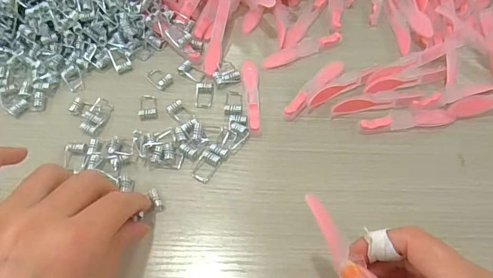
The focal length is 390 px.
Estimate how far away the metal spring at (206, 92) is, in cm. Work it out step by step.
Endpoints: (204, 82), (204, 108)
Actual span ≈ 2.2 cm
Span in the image = 108 - 82 = 26 px
Depth = focal length × actual span / span in the image = 390 × 2.2 / 26 = 33.0 cm
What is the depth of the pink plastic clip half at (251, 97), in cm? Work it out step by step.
Endpoints: (247, 59), (257, 136)
Actual span ≈ 6.4 cm
Span in the image = √((257 - 247)² + (136 - 59)²) = 78 px
Depth = focal length × actual span / span in the image = 390 × 6.4 / 78 = 32.0 cm
